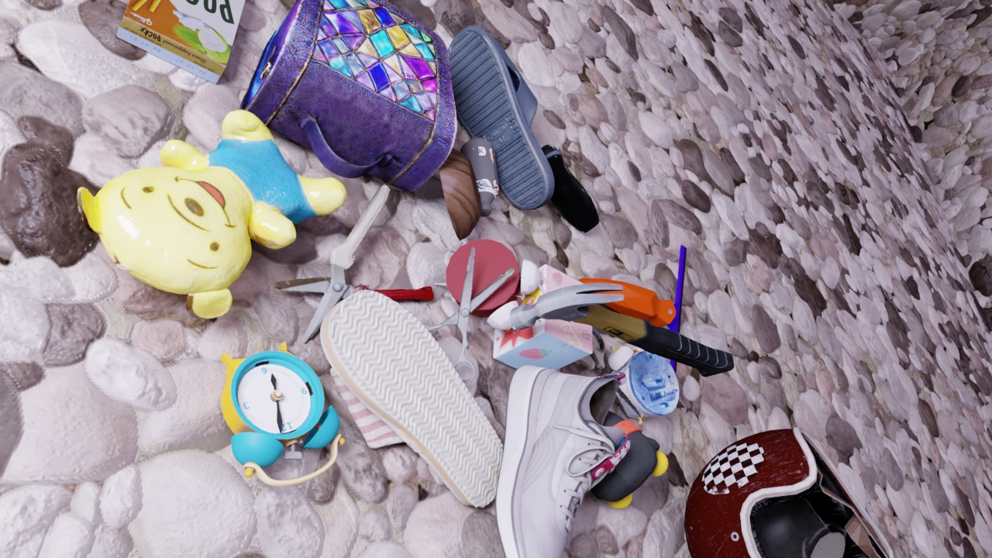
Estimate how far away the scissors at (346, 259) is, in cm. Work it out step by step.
Opposite edges: (303, 341), (430, 287)
Physical size across the line of sight ≈ 14.7 cm
Size in the image = √((430 - 303)² + (341 - 287)²) = 138 px
Focal length ≈ 710 px
Distance = focal length · physical size / size in the image = 710 · 14.7 / 138 = 75.6 cm
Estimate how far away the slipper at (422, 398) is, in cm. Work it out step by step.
Opposite edges: (328, 312), (497, 481)
Physical size across the line of sight ≈ 24.1 cm
Size in the image = √((497 - 328)² + (481 - 312)²) = 239 px
Distance = focal length · physical size / size in the image = 710 · 24.1 / 239 = 71.6 cm
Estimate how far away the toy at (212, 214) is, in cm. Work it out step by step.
Opposite edges: (122, 268), (271, 132)
Physical size across the line of sight ≈ 18.4 cm
Size in the image = √((271 - 122)² + (268 - 132)²) = 202 px
Distance = focal length · physical size / size in the image = 710 · 18.4 / 202 = 64.7 cm
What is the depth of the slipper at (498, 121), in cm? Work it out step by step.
Opposite edges: (453, 38), (550, 200)
Physical size across the line of sight ≈ 26.2 cm
Size in the image = √((550 - 453)² + (200 - 38)²) = 189 px
Distance = focal length · physical size / size in the image = 710 · 26.2 / 189 = 98.4 cm
